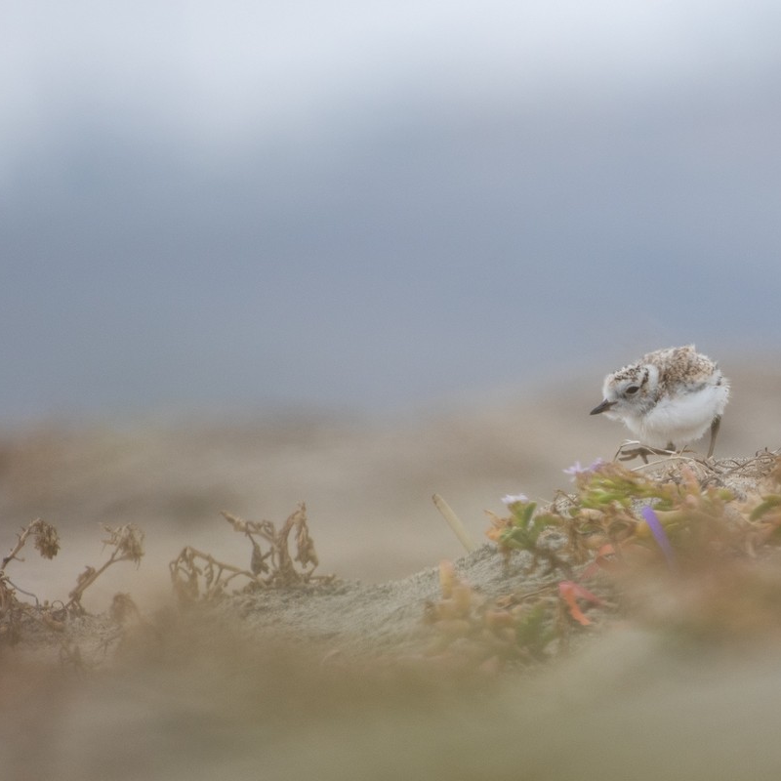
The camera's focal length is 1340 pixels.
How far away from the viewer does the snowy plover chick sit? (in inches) 21.1 in
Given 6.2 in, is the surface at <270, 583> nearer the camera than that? nope
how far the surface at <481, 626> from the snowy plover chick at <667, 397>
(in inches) 11.0 in
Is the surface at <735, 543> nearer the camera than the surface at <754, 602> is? nope
